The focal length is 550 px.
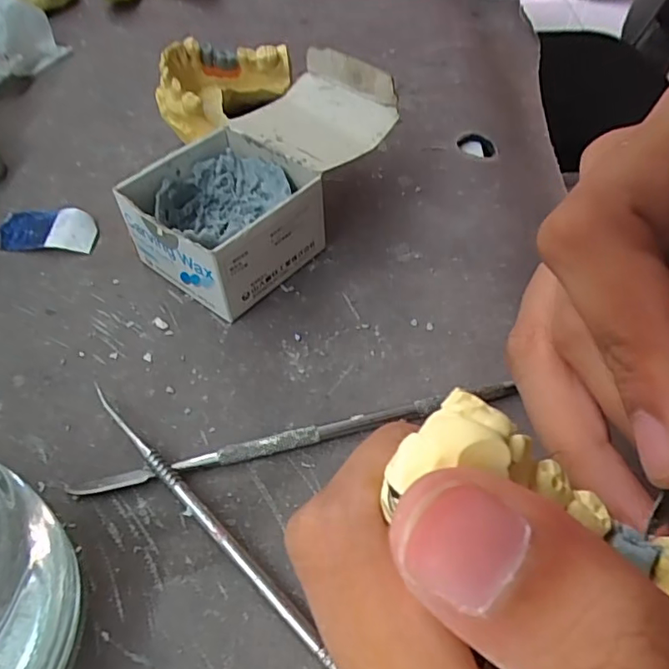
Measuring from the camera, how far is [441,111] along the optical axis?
289 millimetres

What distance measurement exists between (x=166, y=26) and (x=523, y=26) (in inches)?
9.43

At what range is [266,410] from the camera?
7.05 inches

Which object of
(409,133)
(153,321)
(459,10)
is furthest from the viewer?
(459,10)

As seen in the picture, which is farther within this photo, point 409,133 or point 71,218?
point 409,133

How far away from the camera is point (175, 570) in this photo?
0.488 ft

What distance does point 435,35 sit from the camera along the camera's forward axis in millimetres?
342

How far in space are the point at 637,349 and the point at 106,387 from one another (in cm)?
15.9

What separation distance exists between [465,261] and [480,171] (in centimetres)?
6.1

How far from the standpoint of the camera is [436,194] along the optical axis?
0.248m

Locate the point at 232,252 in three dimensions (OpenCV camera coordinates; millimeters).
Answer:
(-34, -27, 182)

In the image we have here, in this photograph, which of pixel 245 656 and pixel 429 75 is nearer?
pixel 245 656

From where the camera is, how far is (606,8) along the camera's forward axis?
2.249 meters

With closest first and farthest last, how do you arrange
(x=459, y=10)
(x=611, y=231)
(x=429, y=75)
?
(x=611, y=231)
(x=429, y=75)
(x=459, y=10)

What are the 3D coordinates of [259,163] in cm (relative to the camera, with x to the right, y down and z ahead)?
(-2.9, -6.8, 21.8)

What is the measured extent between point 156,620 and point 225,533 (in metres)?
0.026

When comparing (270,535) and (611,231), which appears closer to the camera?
(611,231)

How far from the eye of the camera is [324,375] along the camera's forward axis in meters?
0.189

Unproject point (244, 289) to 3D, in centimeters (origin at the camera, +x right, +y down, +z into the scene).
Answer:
(-3.2, -1.6, 19.8)

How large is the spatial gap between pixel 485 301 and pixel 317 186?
0.076 m

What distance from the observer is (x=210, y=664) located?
0.135m

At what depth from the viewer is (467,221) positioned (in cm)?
23.5

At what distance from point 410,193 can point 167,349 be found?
0.128m
